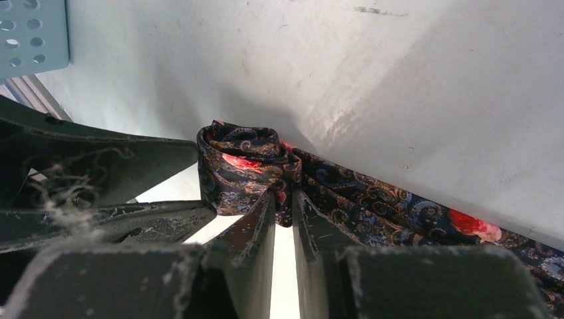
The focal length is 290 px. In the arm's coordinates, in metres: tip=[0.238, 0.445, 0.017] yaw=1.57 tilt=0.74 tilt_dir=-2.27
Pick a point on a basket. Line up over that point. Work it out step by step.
Basket: pixel (34, 39)
Spot straight below the gripper: (283, 194)
Offset right in the image ~ -0.210 m
Offset up in the image ~ 0.073 m
Image right, in the arm's axes = (cos(yaw), sin(yaw)) = (cos(1.57), sin(1.57)) = (0.001, 1.000)
Image up, in the arm's axes = (-sin(yaw), cos(yaw)) = (-1.000, 0.001)
Move = offset right * image right + offset up * image up = -0.210 * (0.001, 1.000) + 0.073 * (-1.000, 0.001) = (-0.073, -0.210) m
Target = tip + move = (0.238, 0.445) + (-0.073, -0.210) = (0.165, 0.235) m
Distance to move = sqrt((-0.073)**2 + (-0.210)**2) = 0.222 m
Already lined up (within 0.02 m)? 0.222 >= 0.02, so no
